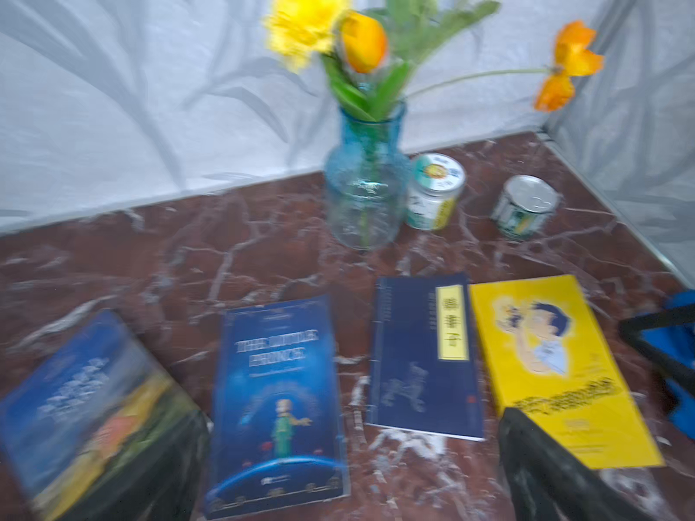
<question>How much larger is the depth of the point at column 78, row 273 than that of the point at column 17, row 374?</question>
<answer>2.9 inches</answer>
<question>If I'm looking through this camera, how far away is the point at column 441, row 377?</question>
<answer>14.0 inches</answer>
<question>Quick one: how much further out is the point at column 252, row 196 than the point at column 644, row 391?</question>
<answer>6.6 inches</answer>
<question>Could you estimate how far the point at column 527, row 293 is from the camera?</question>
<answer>16.2 inches</answer>
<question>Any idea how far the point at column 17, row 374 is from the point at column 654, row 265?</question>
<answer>36.4 inches</answer>
